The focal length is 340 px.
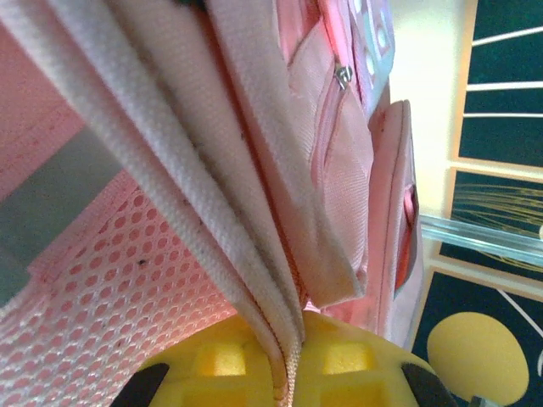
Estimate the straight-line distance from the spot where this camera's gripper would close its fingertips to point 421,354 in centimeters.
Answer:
76.5

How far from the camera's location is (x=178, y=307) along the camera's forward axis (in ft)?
0.308

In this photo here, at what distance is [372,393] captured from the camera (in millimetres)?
59

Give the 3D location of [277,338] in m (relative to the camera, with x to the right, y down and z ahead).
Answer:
(0.002, 0.030, 0.075)

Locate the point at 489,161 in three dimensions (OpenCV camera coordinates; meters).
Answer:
(0.373, -0.075, 0.566)

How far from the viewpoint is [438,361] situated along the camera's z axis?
27.83 inches

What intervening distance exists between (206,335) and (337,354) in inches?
1.13

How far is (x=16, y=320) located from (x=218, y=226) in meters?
0.046

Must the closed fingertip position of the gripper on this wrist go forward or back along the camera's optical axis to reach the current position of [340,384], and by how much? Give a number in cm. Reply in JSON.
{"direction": "back", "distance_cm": 3.5}

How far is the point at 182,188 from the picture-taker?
0.063m

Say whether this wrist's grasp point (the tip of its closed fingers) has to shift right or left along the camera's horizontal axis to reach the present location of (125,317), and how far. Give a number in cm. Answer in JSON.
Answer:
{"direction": "left", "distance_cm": 3.8}

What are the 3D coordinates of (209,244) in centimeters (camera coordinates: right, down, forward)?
(-1.2, 0.8, 6.8)

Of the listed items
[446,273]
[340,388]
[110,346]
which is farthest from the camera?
[446,273]

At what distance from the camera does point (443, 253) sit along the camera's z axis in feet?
2.628

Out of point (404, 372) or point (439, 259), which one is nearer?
point (404, 372)

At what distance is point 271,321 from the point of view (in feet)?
0.242

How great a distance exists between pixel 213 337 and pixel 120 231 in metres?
0.034

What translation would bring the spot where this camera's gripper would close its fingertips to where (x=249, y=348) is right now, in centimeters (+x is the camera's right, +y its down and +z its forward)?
(-0.6, -0.4, -2.3)

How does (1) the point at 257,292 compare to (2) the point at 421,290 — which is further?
(2) the point at 421,290

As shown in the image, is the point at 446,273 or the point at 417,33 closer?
the point at 417,33

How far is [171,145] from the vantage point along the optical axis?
0.061m

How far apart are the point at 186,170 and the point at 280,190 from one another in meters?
0.027

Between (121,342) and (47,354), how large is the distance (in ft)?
0.053

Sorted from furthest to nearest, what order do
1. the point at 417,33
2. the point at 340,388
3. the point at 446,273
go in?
the point at 446,273 → the point at 417,33 → the point at 340,388

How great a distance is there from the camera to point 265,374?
6.0 cm

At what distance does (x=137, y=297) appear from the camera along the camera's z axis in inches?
3.42

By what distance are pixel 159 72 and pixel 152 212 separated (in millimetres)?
38
